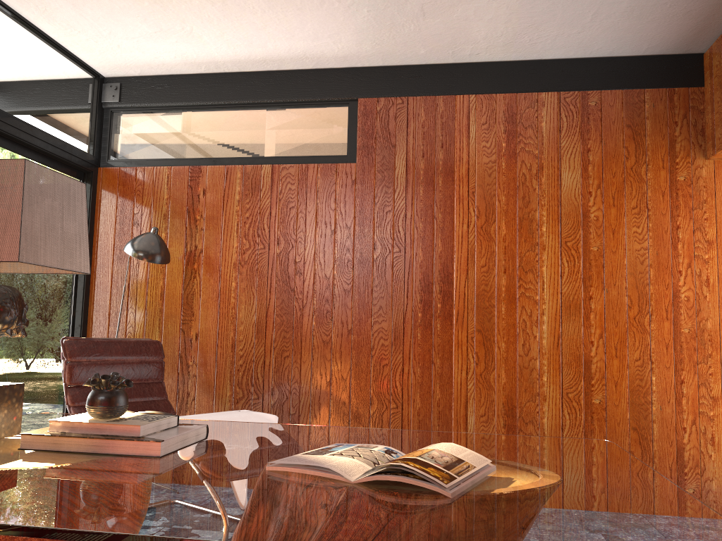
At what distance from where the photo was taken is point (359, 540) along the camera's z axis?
904 mm

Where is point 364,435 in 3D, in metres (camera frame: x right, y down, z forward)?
(0.01, 0.49, 1.85)

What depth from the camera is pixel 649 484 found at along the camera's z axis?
1.30m

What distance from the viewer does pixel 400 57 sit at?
12.2ft

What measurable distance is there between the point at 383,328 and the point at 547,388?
3.21 ft

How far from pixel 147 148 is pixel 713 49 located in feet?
11.1

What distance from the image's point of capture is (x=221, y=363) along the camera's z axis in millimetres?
3785

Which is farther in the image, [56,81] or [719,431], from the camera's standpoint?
[56,81]

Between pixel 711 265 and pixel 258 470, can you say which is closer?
pixel 258 470

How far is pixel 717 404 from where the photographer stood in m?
3.35

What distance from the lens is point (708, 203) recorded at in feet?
11.4

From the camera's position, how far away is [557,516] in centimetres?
105

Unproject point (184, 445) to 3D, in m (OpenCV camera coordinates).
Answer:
(-0.45, 0.44, 1.59)

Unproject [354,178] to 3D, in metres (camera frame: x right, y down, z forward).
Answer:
(-0.04, -0.56, 3.78)

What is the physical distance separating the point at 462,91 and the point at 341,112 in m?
0.74

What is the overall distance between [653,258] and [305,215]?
2.01 meters

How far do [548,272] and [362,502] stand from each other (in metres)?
2.69

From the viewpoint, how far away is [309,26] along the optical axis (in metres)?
3.37

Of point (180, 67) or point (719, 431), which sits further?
point (180, 67)

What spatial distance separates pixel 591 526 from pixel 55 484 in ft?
3.17

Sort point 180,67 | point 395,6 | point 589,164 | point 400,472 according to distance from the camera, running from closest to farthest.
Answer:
1. point 400,472
2. point 395,6
3. point 589,164
4. point 180,67

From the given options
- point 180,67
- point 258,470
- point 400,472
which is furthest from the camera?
point 180,67

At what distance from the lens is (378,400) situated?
11.9 ft
